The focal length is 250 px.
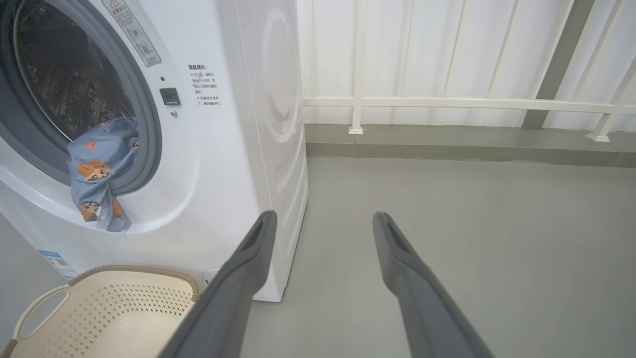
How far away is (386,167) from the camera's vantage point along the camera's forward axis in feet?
3.572

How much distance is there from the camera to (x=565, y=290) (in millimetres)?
555

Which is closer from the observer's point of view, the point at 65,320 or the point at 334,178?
the point at 65,320

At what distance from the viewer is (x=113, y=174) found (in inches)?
16.74

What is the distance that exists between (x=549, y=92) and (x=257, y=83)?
1359 mm

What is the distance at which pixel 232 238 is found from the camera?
1.445ft

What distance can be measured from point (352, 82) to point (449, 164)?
587 millimetres

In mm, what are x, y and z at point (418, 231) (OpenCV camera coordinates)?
(315, 110, 752)

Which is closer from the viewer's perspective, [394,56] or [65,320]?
[65,320]

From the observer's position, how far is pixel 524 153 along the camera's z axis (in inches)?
41.73

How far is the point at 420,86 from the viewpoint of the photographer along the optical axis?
1143 millimetres

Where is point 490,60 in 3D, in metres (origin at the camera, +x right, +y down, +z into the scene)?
(0.760, -0.594, 1.042)

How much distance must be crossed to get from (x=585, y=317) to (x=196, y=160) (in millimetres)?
845

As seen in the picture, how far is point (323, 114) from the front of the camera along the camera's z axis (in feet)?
4.267

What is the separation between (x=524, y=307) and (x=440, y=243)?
0.235 m

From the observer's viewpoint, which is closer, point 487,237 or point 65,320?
point 65,320

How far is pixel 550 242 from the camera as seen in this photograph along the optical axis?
0.683 meters

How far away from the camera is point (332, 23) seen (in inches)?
40.95

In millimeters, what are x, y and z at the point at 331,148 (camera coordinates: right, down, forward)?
(70, -230, 1181)

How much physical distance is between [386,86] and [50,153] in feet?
3.910

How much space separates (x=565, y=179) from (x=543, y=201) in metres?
0.242

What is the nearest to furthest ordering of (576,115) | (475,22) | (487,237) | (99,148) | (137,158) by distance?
(137,158) → (99,148) → (487,237) → (475,22) → (576,115)

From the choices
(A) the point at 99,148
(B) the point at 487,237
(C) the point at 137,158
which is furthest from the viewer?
(B) the point at 487,237
